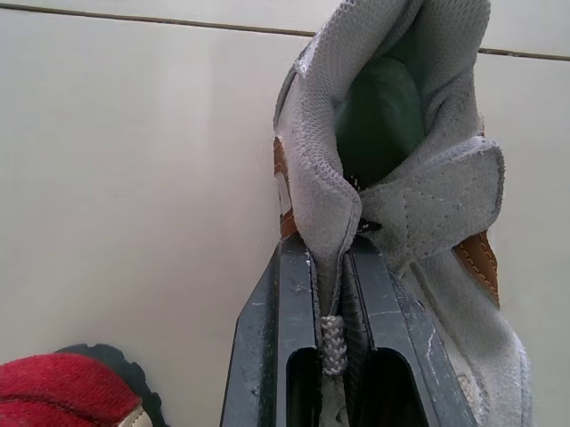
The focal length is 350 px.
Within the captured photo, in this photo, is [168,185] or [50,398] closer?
[50,398]

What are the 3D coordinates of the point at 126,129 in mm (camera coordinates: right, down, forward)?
(-57, -30, 124)

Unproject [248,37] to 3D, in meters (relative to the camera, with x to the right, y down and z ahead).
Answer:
(-0.015, -0.067, 0.133)

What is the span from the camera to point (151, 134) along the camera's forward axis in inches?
4.90

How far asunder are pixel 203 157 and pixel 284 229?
53 millimetres

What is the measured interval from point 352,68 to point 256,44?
0.067m

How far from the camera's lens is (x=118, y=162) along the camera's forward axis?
122 mm

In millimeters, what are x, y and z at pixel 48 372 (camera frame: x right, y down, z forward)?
(-63, 42, 91)

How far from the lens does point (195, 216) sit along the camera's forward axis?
120mm

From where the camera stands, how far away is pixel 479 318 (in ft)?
0.305

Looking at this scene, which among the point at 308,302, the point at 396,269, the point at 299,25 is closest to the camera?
the point at 308,302

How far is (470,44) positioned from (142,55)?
0.109 meters

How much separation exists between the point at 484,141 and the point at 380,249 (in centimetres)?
3.6

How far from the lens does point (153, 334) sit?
0.112 metres

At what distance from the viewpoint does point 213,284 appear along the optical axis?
0.116 metres

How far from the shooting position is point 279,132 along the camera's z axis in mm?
91

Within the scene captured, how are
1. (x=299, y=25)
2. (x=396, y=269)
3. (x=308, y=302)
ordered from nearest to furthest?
(x=308, y=302)
(x=396, y=269)
(x=299, y=25)

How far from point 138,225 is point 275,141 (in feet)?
0.192

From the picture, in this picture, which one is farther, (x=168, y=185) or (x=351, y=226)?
(x=168, y=185)

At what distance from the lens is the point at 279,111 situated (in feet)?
0.312

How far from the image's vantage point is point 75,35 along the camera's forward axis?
128 mm

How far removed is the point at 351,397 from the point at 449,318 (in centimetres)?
3.9
